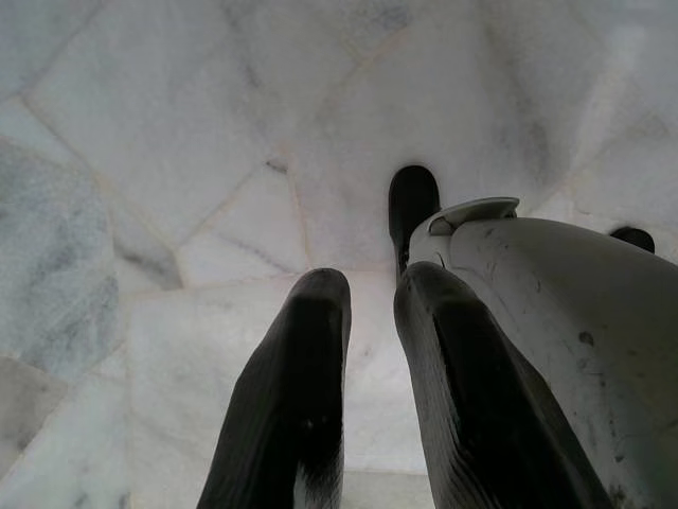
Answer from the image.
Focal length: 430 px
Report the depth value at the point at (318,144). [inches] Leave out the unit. 24.7
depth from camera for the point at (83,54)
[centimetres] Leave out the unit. 63.2
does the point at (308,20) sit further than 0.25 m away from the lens Yes
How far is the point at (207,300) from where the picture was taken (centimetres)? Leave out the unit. 67.2
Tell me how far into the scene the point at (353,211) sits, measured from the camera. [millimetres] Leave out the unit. 637
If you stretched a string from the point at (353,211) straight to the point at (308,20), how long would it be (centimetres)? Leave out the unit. 27.4
